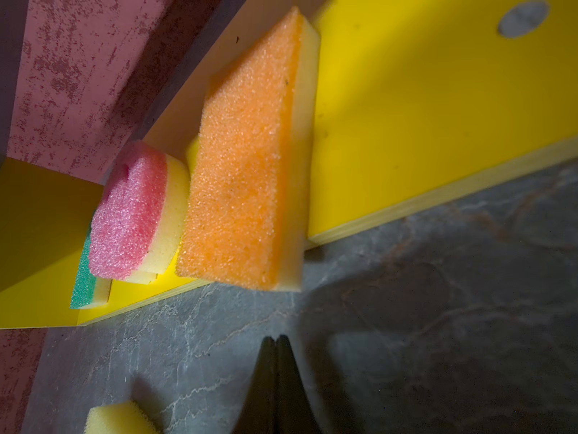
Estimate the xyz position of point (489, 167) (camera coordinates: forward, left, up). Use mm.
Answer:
(68, -52, 12)

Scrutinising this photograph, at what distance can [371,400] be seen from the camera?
0.272ft

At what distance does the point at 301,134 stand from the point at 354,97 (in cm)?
2.5

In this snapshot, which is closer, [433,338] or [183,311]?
[433,338]

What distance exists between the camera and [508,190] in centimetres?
7.4

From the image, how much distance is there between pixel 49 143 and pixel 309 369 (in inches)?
24.58

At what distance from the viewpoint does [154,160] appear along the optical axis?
0.162m

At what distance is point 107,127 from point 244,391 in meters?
0.512

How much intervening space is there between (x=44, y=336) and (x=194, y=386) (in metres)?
0.680

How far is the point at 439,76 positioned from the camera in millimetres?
80

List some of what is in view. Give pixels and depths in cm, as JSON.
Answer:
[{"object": "orange sponge", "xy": [244, 170], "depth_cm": 10.5}]

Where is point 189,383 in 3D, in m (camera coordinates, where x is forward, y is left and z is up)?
(0.144, 0.060, -0.094)

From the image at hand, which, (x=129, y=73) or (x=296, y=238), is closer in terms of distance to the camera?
(x=296, y=238)

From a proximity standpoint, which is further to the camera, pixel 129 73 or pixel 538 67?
pixel 129 73

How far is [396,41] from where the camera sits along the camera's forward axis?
9.3 centimetres

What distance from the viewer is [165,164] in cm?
16.7

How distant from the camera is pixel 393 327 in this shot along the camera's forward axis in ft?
0.275

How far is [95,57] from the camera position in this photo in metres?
0.323
